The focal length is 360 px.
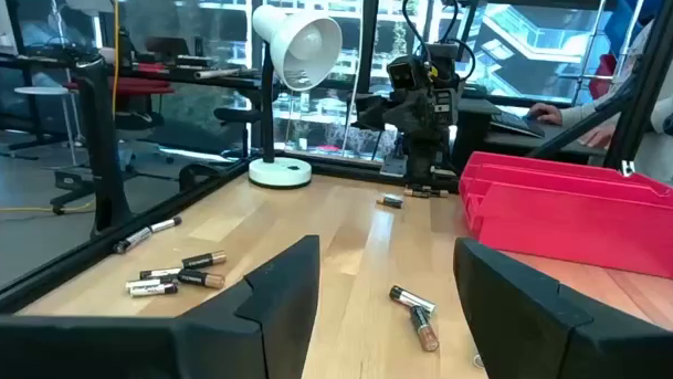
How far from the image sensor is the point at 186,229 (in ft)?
1.656

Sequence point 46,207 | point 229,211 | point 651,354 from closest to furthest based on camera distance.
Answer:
1. point 651,354
2. point 229,211
3. point 46,207

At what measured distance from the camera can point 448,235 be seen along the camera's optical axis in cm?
54.5

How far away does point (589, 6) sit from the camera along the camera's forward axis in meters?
2.559

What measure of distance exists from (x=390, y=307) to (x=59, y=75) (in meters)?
4.136

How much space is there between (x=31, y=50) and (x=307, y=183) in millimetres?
2570

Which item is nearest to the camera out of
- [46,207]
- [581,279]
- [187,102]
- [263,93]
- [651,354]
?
[651,354]

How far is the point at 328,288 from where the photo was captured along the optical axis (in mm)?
400

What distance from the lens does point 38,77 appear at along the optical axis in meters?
3.381

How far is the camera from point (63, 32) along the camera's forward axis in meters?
2.476

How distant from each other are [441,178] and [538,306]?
736 millimetres

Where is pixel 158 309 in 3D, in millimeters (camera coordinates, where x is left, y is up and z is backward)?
(172, -117, -349)

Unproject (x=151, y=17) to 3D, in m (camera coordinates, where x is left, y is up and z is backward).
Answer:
(1.326, 1.240, -2.583)

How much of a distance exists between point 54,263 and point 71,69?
2.194 m

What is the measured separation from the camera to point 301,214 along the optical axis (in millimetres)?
578

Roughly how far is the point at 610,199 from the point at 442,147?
32.6 centimetres

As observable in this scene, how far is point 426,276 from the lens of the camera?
0.435m

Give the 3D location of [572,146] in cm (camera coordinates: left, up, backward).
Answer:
(-69.8, 12.7, -103.2)

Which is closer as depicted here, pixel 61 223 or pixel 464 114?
pixel 464 114

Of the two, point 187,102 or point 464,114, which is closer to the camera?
point 464,114

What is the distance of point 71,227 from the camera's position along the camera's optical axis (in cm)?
226.6

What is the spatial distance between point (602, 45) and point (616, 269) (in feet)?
9.492

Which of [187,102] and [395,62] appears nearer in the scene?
[395,62]
